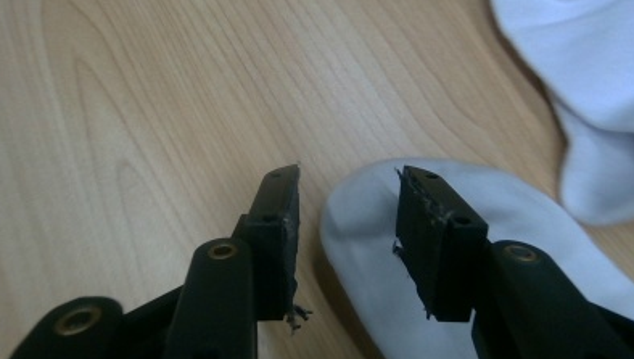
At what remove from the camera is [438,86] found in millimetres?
149

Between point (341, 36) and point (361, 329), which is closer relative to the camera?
point (361, 329)

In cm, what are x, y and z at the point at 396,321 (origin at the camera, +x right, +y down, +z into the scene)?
(2.2, 3.9, 9.5)

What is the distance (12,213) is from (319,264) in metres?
0.110

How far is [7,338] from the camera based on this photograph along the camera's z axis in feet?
0.362

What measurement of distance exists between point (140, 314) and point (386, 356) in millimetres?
65

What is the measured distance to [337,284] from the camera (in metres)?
0.122

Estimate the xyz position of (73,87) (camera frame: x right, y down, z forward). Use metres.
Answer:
(-0.097, -0.036, 0.137)

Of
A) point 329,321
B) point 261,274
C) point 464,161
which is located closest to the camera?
point 261,274

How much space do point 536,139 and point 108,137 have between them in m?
0.171

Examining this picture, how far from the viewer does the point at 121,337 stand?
0.185ft

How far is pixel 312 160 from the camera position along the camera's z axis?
135 mm

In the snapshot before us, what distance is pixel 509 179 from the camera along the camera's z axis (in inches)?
5.21

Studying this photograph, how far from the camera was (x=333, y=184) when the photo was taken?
13.3cm

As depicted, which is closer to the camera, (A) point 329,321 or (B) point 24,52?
(A) point 329,321

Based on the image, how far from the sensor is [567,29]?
14.7cm

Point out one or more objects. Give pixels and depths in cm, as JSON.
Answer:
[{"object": "sock", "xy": [369, 235], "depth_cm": 10.5}]

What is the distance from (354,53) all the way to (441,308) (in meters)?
0.111
